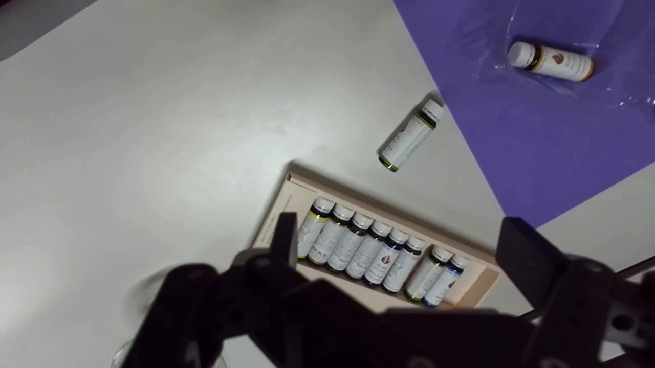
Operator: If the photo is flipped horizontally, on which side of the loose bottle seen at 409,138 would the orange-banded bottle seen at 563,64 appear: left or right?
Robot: left
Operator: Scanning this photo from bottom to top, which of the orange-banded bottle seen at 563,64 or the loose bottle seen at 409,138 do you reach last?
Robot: the orange-banded bottle
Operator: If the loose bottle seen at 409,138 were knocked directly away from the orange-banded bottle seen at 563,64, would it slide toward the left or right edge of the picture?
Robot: left
